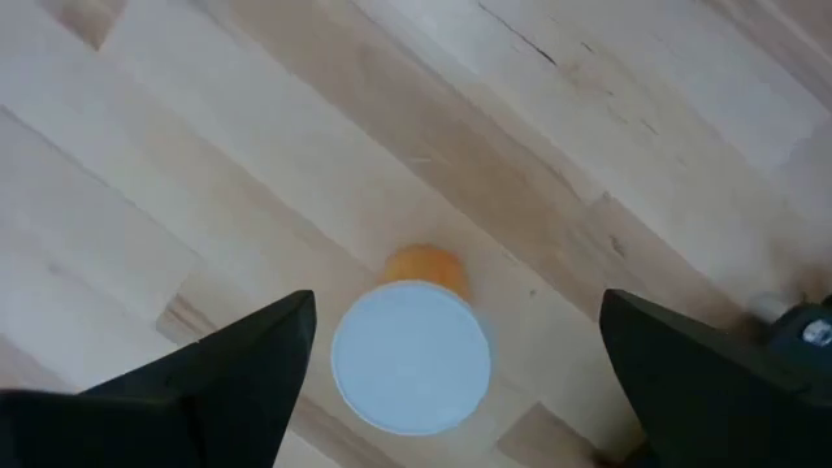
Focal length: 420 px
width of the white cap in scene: 0.04 m.
